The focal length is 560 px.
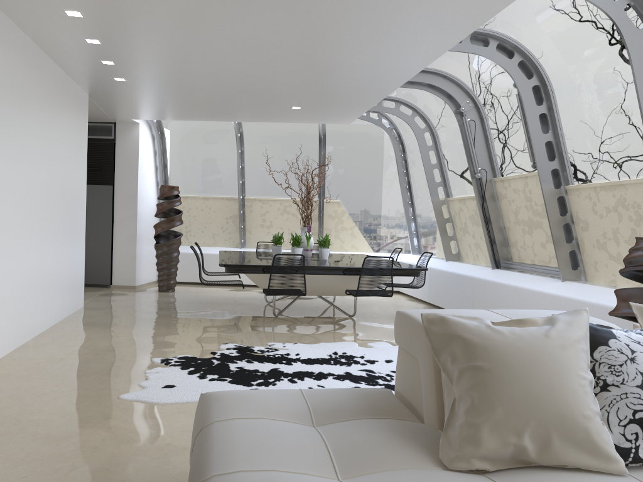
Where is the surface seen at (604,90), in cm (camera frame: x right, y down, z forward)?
(256, -136, 503)

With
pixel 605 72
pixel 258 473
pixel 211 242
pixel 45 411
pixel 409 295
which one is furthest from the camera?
pixel 211 242

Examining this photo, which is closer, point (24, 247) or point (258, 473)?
point (258, 473)

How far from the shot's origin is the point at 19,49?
5003mm

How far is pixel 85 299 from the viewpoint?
8.32 meters

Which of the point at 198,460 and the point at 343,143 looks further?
the point at 343,143

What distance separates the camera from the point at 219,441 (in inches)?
75.2

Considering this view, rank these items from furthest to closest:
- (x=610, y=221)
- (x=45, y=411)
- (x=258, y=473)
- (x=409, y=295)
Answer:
(x=409, y=295)
(x=610, y=221)
(x=45, y=411)
(x=258, y=473)

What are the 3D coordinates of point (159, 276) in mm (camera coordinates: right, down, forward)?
(-2751, 604, 9473)

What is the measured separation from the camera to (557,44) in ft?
17.3

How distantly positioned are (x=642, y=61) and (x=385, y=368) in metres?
3.17

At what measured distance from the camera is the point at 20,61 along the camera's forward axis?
503cm

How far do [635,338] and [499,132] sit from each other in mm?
5363

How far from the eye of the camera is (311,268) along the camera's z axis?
21.0ft

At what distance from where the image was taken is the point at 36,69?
215 inches

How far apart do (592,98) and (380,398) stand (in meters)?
4.12

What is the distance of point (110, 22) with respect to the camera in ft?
15.6

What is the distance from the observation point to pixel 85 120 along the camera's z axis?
7461mm

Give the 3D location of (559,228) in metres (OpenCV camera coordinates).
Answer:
(2.52, -0.14, 5.88)

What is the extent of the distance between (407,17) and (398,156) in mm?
5854

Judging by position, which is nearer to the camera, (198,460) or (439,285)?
(198,460)

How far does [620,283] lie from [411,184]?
539cm

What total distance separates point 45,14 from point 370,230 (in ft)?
23.8
